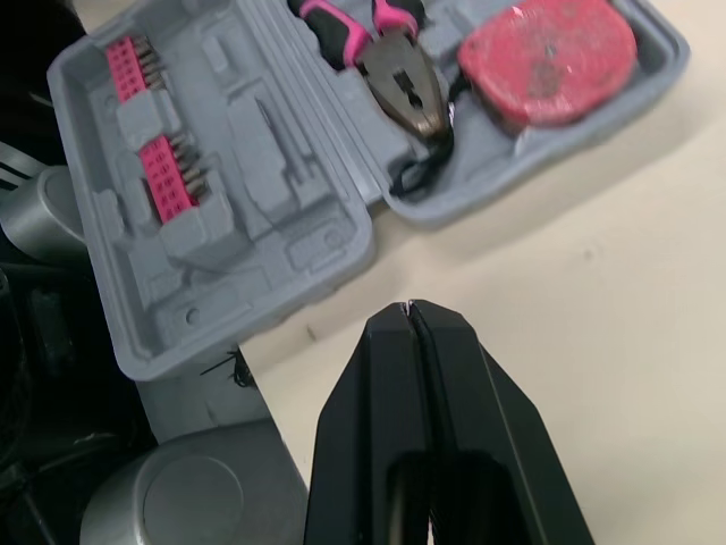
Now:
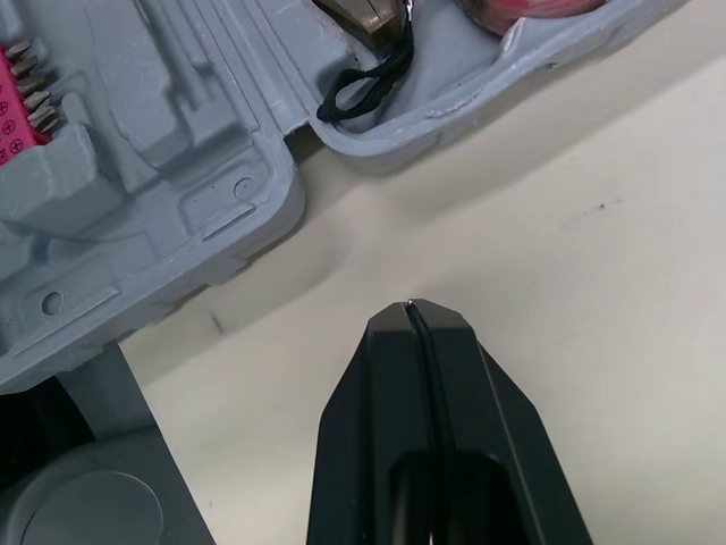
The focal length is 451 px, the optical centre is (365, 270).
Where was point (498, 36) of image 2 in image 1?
[513, 137]
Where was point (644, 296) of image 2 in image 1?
[615, 319]
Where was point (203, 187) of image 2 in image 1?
[305, 237]
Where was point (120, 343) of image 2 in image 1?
[240, 345]
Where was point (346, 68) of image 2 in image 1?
[408, 160]
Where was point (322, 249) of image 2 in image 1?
[387, 281]
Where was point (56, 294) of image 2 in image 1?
[195, 310]
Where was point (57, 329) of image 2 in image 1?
[207, 331]
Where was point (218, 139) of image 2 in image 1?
[316, 204]
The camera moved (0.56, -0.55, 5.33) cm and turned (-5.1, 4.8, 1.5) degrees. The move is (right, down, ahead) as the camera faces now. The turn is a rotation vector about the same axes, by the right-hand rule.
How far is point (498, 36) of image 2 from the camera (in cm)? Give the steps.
Same point in image 1: (513, 137)
Lens distortion: small
With the camera's turn undone = (513, 137) rotated by (5.1, -4.8, -1.5) degrees = (472, 92)
Shift in y = 92 - 36 = 56 px
Pixels from centre = 92 - 270 = -178 px
Depth = (focal length × move down - pixels from centre × move ahead) / shift = (451 × (-0.55) - (-178) × 5.33) / 56 = (-248.05 - (-948.74)) / 56 = 700.69 / 56 = 12.5 cm
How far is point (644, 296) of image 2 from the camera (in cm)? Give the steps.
Same point in image 1: (615, 319)
Lens distortion: small
With the camera's turn undone = (615, 319) rotated by (5.1, -4.8, -1.5) degrees = (567, 272)
Shift in x = 567 - 644 = -77 px
Pixels from centre = 567 - 365 = 202 px
Depth = (focal length × move right - pixels from centre × move ahead) / shift = (451 × 0.56 - 202 × 5.33) / (-77) = (252.56 - 1076.66) / (-77) = -824.1 / (-77) = 10.7 cm
